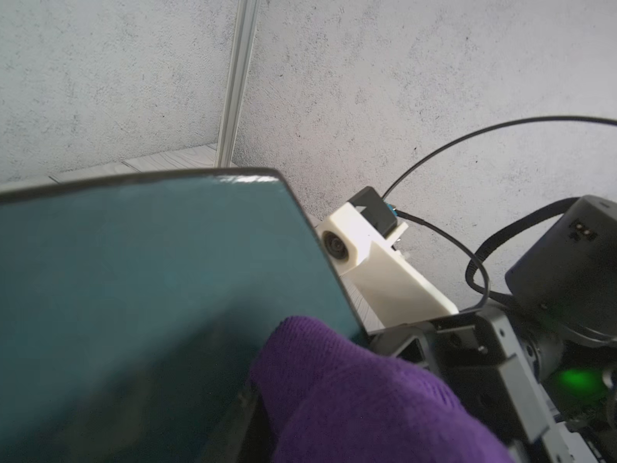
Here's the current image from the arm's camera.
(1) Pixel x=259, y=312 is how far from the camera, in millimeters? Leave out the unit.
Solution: 95
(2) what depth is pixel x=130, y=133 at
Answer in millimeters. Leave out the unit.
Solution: 487
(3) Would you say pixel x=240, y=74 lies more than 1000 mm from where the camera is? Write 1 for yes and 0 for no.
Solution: 0
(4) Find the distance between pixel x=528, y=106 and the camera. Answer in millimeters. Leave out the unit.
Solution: 447
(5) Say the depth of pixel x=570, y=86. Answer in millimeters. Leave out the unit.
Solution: 420
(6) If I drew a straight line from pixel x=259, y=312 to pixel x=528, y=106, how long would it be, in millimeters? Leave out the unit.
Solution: 556
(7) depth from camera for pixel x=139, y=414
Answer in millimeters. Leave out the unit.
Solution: 65
